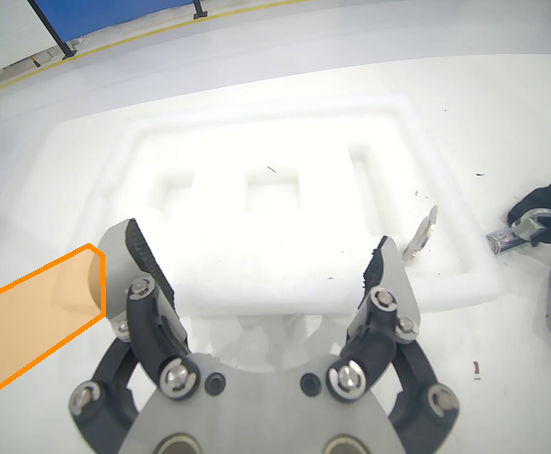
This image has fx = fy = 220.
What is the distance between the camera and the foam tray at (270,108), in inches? Approx. 8.8 inches.
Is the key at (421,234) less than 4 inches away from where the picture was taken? No.
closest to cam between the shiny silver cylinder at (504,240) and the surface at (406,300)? The surface at (406,300).
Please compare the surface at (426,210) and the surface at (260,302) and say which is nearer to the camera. The surface at (260,302).
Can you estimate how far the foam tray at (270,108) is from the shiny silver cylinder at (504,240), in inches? Approx. 9.2 inches.
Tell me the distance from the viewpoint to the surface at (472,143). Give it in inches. Approx. 9.6 inches.
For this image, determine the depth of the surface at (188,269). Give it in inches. Approx. 6.2 inches.
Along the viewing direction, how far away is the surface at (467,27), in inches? Approx. 57.9 inches.
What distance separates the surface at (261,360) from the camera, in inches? Approx. 6.2 inches.
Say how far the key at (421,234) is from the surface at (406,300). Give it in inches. Approx. 3.0 inches.
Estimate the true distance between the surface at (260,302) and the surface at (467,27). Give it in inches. Approx. 95.8 inches.
